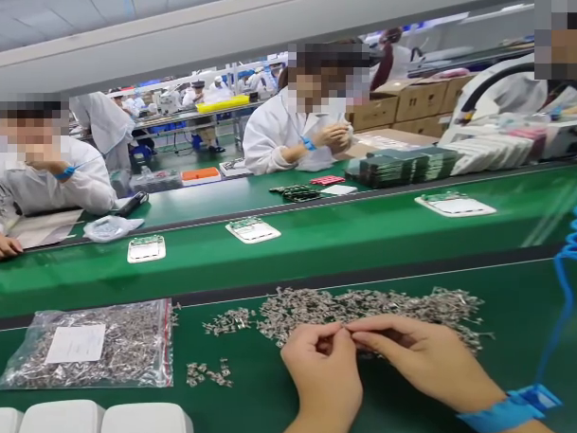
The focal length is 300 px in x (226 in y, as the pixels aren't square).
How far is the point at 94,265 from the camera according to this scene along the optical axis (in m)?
1.023

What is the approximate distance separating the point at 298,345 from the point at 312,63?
1.070 m

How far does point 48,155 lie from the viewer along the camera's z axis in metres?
0.745

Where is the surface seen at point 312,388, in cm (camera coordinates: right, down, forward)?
(2.3, 22.1, 30.5)

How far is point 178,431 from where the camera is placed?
0.855 ft

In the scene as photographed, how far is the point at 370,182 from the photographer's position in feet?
3.272

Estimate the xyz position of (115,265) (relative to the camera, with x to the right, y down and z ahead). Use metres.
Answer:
(-0.678, 0.265, 1.066)

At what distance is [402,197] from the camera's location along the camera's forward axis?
1362 millimetres

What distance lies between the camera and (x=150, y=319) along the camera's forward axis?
1.391ft

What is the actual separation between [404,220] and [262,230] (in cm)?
82.6

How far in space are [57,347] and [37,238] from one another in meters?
0.603

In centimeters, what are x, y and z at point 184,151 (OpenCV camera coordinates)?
(-156.0, -137.8, 457.6)

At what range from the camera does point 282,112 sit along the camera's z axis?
115.5 centimetres

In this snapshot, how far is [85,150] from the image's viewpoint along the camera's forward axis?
33.17 inches

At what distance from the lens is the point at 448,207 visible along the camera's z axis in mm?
857
